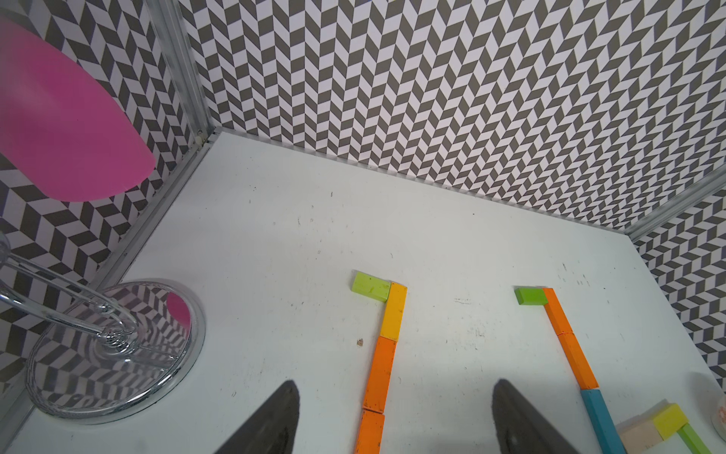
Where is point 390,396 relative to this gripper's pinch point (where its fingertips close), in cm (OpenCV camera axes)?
(0.8, 14.9, 25.7)

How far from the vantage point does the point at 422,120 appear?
541mm

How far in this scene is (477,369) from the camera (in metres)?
0.41

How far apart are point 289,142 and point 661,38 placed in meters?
0.72

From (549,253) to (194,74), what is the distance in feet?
2.74

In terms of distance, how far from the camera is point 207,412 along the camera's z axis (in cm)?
29.2

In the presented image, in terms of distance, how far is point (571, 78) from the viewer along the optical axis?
1.579 feet

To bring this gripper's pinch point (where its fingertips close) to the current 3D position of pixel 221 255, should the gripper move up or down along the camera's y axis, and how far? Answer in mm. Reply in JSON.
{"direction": "up", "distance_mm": 31}

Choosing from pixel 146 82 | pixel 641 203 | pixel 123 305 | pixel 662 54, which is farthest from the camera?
pixel 641 203

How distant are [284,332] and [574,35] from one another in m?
0.66

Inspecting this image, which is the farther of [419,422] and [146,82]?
[146,82]

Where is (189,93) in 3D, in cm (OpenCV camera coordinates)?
(-36.8, -26.3, 47.7)

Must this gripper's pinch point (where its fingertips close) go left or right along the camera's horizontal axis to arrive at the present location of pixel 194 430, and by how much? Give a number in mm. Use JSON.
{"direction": "left", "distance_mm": 213}

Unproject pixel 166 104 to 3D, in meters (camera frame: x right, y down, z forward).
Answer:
(-0.378, -0.223, 0.438)

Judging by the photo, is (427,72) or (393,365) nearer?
(393,365)

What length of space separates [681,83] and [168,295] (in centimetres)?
92.9

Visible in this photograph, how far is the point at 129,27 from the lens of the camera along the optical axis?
0.35 metres

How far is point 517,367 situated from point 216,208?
1.874 feet

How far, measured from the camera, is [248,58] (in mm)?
472

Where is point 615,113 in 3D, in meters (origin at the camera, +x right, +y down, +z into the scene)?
(0.475, -0.253, 0.524)

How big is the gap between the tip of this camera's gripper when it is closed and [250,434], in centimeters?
4.7

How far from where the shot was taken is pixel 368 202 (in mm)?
538

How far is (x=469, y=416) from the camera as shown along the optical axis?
36.6cm

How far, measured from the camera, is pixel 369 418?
321mm

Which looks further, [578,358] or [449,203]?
[449,203]

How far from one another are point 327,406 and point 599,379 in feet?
1.58

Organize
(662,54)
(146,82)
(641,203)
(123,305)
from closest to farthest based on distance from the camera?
(123,305), (146,82), (662,54), (641,203)
